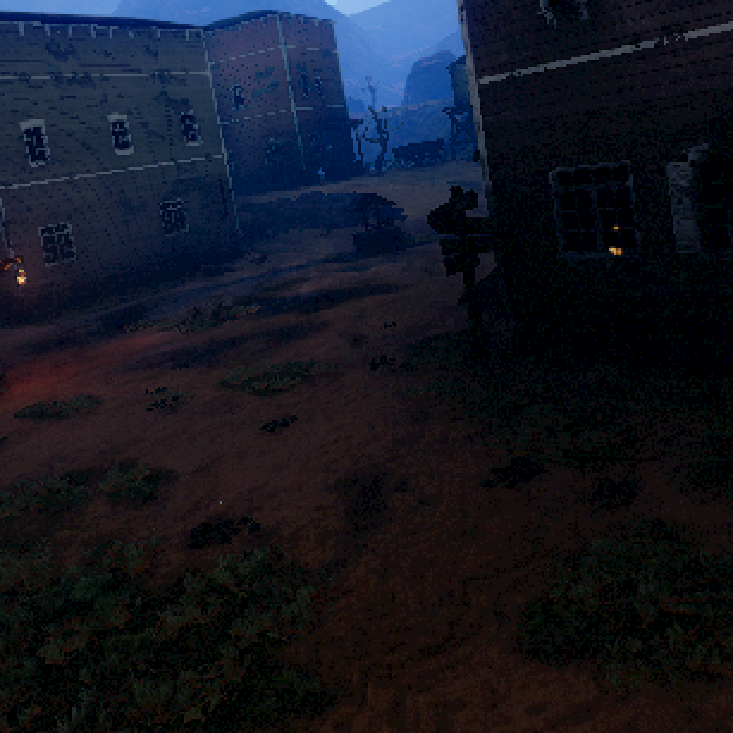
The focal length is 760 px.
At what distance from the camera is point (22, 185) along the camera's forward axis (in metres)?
27.4

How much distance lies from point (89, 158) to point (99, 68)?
391 centimetres

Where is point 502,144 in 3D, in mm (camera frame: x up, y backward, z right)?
(3909, -12867, 2364)

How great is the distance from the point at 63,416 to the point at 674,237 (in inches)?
468

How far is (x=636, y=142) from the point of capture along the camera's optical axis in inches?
445

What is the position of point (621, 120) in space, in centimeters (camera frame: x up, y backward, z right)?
(381, -1133, 392)

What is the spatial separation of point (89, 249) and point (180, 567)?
23.8 m

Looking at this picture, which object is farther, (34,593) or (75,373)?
(75,373)

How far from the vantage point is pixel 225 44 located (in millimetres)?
47070

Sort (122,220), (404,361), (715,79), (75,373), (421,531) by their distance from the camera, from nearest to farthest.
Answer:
(421,531), (715,79), (404,361), (75,373), (122,220)

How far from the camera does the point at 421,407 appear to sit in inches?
488

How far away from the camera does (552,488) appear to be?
9.17 meters

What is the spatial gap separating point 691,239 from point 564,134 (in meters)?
2.57

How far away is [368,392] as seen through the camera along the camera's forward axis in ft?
44.6

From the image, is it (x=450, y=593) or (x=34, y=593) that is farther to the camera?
(x=34, y=593)

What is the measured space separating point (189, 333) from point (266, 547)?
13306mm

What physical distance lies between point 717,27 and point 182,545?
9.76 m

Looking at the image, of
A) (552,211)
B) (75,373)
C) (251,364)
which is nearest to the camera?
(552,211)

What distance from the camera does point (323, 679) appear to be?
6.84 meters

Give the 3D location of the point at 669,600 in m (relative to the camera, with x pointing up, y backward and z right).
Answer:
(-1.88, -6.92, 2.53)

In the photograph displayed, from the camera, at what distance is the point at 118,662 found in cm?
745

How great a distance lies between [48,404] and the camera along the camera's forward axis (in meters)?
16.5

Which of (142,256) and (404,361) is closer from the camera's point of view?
(404,361)
